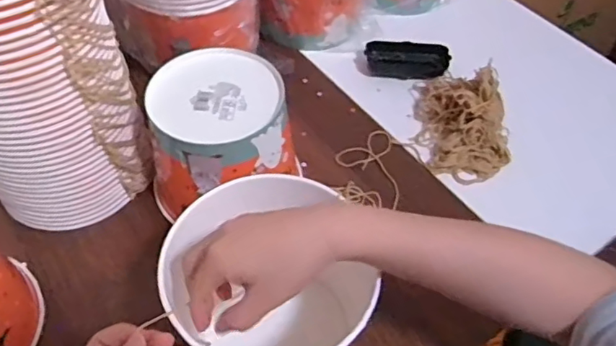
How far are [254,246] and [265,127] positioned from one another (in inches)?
7.02

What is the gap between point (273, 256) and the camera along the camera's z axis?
0.352 meters

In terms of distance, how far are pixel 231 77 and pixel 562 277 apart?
0.349m

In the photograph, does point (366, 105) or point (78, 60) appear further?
point (366, 105)

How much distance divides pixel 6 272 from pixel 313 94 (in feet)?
1.343

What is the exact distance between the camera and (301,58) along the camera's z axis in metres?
0.762

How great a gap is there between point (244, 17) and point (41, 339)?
16.33 inches

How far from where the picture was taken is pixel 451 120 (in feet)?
2.174

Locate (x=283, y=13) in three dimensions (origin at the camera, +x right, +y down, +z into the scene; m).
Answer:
(-0.033, -0.210, 0.731)

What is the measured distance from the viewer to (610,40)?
2.022m

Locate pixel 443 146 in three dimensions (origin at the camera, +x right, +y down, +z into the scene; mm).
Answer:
(160, -31, 656)

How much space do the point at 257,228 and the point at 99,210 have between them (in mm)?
289

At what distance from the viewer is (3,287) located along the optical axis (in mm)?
468

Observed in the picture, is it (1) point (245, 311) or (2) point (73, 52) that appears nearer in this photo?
(1) point (245, 311)

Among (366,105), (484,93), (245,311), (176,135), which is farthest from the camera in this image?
(366,105)

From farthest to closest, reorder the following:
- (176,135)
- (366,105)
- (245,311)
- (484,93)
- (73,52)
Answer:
(366,105) > (484,93) > (176,135) > (73,52) > (245,311)

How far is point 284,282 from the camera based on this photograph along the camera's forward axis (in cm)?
35.2

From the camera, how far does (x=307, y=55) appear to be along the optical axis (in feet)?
2.540

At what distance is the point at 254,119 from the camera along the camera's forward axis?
1.695 ft

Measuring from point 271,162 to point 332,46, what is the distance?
30.6cm

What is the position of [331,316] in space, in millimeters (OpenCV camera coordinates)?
(23, 138, 533)

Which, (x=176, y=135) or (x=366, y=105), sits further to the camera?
(x=366, y=105)

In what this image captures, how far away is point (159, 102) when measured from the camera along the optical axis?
52.2 cm
